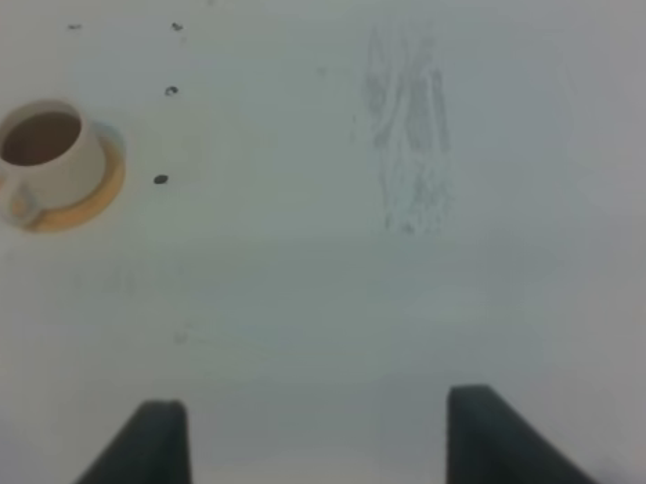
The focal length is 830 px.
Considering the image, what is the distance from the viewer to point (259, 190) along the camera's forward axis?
0.461 m

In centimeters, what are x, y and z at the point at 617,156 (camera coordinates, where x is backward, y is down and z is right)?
(-45.5, -4.5, 15.6)

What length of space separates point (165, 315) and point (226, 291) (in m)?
0.033

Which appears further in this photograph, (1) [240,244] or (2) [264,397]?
(1) [240,244]

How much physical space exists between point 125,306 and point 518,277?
7.73 inches

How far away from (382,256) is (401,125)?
9.3 centimetres

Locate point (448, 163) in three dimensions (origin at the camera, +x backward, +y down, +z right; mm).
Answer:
(-462, -43, 69)

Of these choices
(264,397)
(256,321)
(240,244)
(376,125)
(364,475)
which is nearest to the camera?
(364,475)

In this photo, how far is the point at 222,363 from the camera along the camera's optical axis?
39.8 cm

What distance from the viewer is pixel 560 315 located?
1.311ft

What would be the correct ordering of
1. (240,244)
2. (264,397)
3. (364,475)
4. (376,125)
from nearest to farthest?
(364,475) < (264,397) < (240,244) < (376,125)

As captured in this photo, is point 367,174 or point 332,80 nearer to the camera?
point 367,174

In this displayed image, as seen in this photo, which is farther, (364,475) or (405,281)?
(405,281)

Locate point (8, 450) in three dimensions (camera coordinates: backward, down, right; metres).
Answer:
(-0.376, 0.094, -0.142)

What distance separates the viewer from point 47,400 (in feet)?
1.289

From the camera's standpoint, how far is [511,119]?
1.564 ft

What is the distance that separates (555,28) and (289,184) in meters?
0.197

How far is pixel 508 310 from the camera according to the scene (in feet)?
1.324

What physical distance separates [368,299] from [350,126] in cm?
11.9

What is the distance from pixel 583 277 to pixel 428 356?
8.6 cm

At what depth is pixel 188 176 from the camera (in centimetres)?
47.1

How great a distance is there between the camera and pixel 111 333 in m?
0.412

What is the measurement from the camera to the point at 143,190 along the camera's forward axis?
46.8 cm
